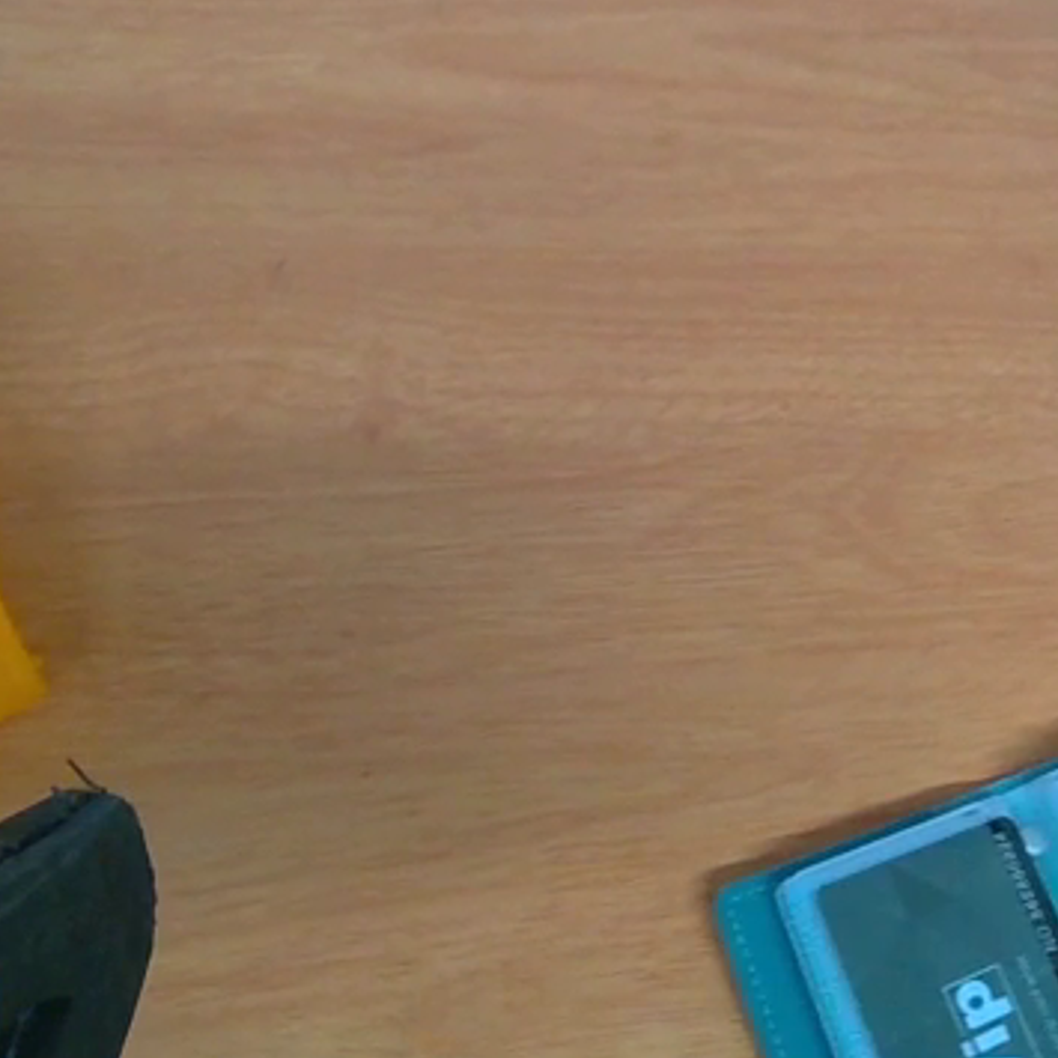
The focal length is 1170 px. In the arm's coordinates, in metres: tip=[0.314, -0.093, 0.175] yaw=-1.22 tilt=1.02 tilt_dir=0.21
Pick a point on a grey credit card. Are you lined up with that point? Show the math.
Grey credit card: at (982, 1053)
Where the gripper would land if it went straight down: (505, 1043)
Gap right in the picture ≈ 0.098 m
Gap up in the picture ≈ -0.001 m
Picture right, in the arm's axes = (cos(yaw), sin(yaw)) = (cos(-1.22), sin(-1.22)) = (0.344, -0.939)
Picture up, in the arm's axes = (-sin(yaw), cos(yaw)) = (0.939, 0.344)
Move = gap right * picture right + gap up * picture up = 0.098 * (0.344, -0.939) + (-0.001) * (0.939, 0.344) = (0.033, -0.092) m
Goal = tip + move = (0.314, -0.093) + (0.033, -0.092) = (0.347, -0.185) m
Distance to move = sqrt(0.033^2 + (-0.092)^2) = 0.098 m
Lined up (within 0.02 m)? 0.098 >= 0.02, so no
